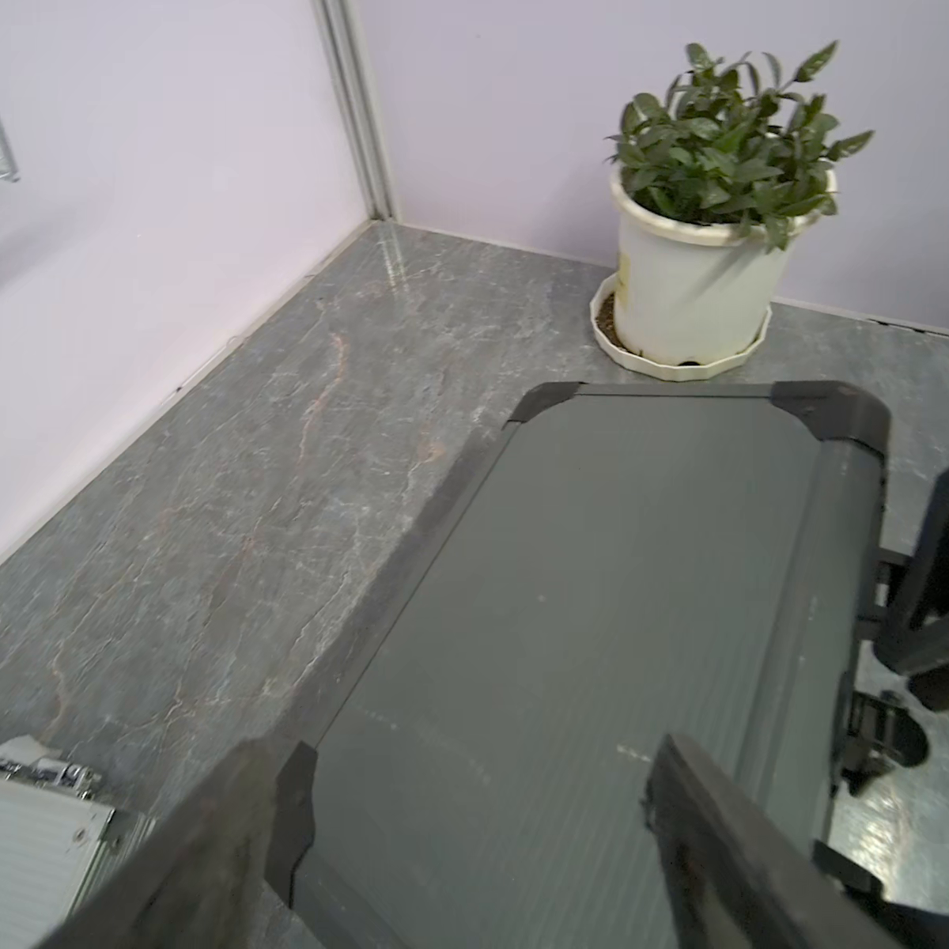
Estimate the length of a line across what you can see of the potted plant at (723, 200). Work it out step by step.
Physical size ≈ 13.7 cm
Endpoints: (615, 149), (796, 235)
Apparent size = sqrt((796 - 615)^2 + (235 - 149)^2) = 200 px
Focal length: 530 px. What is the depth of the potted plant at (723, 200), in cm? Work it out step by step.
Distance from the camera = focal length * physical size / apparent size = 530 * 13.7 / 200 = 36.3 cm
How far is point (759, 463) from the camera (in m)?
0.26
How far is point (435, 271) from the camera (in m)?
0.67
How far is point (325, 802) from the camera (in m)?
0.24
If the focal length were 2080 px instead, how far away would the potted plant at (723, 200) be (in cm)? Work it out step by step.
Distance from the camera = focal length * physical size / apparent size = 2080 * 13.7 / 200 = 142.5 cm
